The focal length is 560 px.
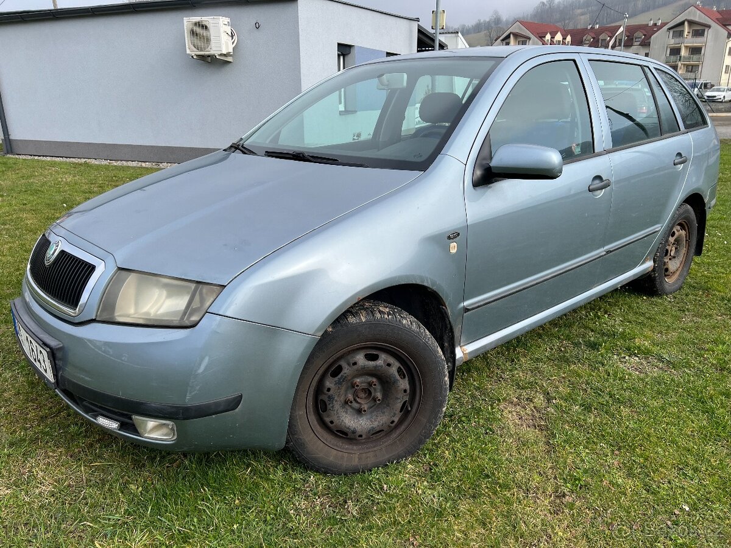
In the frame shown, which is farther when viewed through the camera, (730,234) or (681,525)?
(730,234)

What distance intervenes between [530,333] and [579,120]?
1286 millimetres

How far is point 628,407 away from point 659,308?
1.48 meters

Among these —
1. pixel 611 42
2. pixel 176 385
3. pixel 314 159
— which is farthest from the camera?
pixel 611 42

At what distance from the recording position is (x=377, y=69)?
311 cm

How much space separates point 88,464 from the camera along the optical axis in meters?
2.19

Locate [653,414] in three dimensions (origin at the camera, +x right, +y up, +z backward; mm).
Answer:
(1338, -654, -2598)

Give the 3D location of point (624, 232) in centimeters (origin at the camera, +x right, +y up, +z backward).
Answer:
(148, 24, -319)

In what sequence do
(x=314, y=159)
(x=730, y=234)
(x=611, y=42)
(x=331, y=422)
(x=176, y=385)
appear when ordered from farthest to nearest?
1. (x=611, y=42)
2. (x=730, y=234)
3. (x=314, y=159)
4. (x=331, y=422)
5. (x=176, y=385)

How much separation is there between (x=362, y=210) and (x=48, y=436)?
1636 millimetres

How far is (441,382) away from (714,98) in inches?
1946

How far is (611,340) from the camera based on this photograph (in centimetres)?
336

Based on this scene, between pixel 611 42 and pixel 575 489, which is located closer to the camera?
pixel 575 489

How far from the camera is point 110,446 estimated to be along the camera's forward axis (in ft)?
7.54

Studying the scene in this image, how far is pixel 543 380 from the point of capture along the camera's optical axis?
2.93 metres

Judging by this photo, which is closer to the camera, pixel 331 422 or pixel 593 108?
pixel 331 422

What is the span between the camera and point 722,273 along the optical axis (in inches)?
179

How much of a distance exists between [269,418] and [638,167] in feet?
8.28

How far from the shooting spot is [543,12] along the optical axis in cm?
7744

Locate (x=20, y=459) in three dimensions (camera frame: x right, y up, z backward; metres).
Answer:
(-1.36, -0.73, -2.21)

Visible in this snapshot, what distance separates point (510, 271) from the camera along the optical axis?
2.51 metres

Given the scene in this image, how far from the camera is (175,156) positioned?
10.8 m

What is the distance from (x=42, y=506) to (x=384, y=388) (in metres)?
1.29
